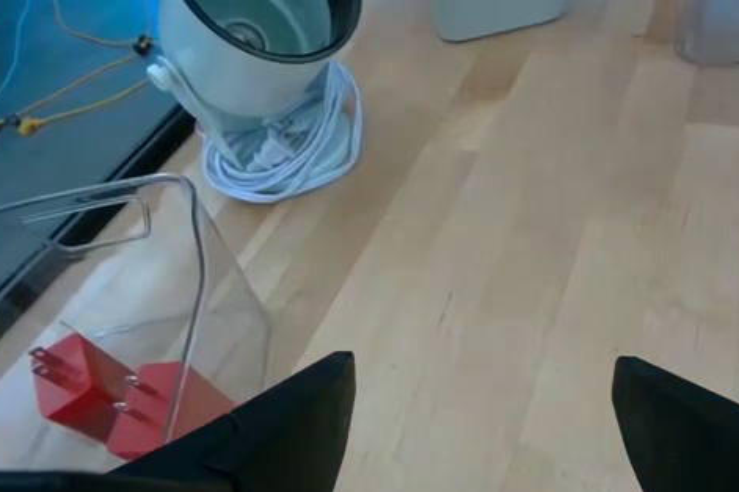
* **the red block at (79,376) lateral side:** left
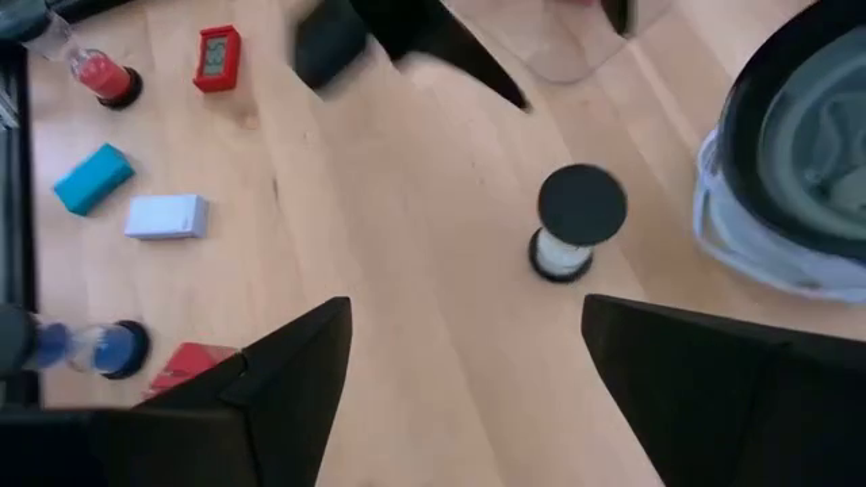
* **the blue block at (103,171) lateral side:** left
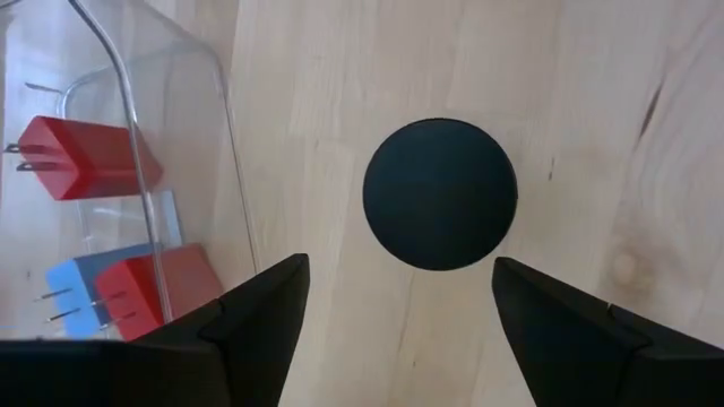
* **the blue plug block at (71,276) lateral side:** left
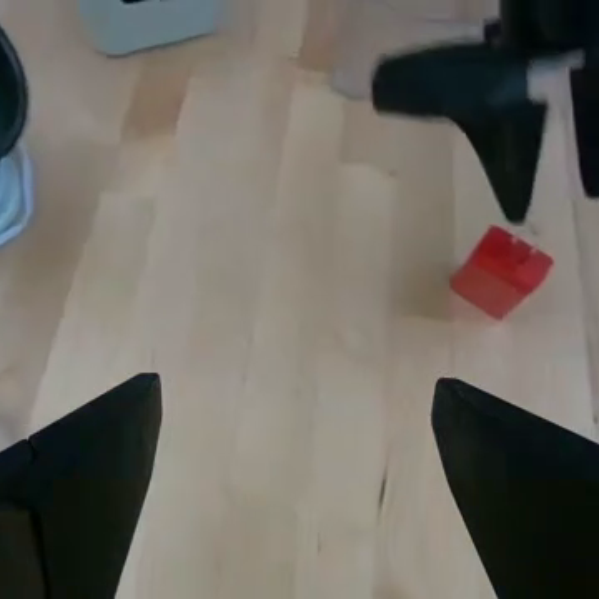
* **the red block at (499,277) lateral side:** right
